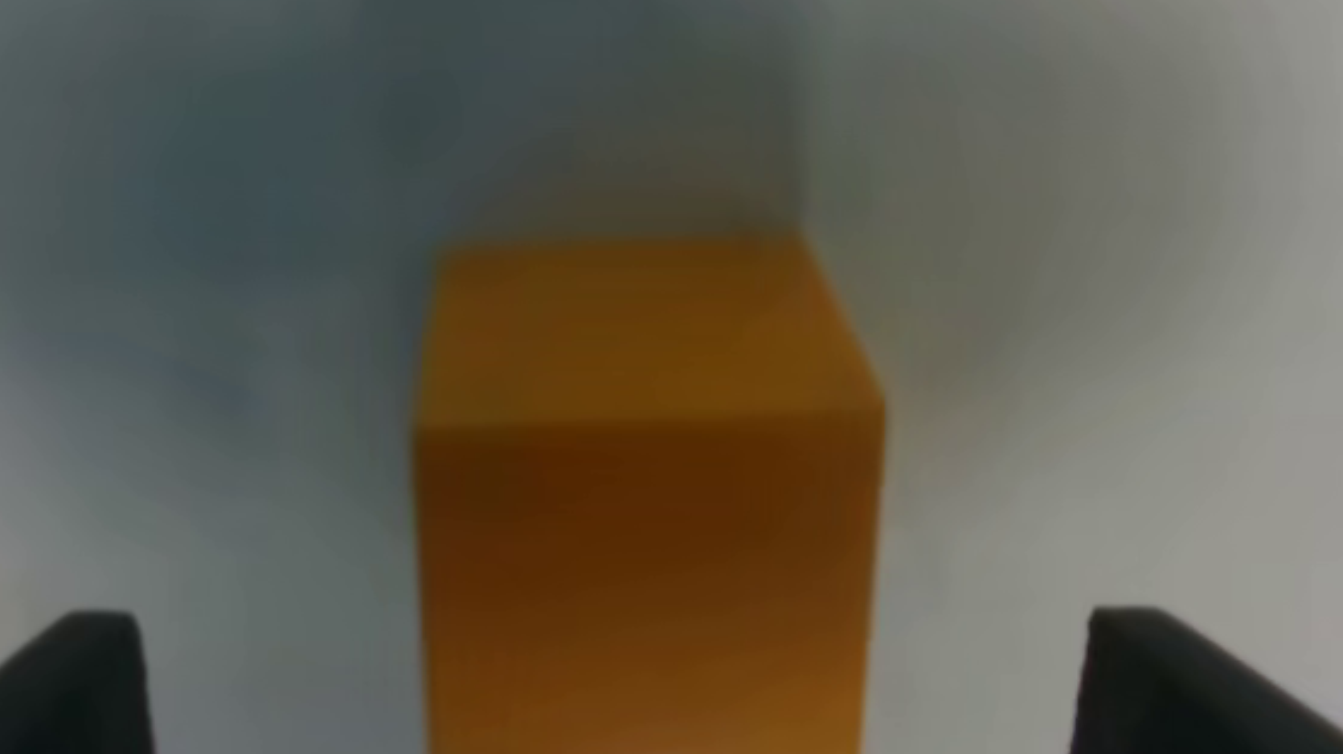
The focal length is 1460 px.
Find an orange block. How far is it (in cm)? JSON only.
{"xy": [649, 420], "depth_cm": 11.6}
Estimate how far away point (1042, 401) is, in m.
0.175
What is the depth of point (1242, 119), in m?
0.161
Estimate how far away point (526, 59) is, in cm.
15.1
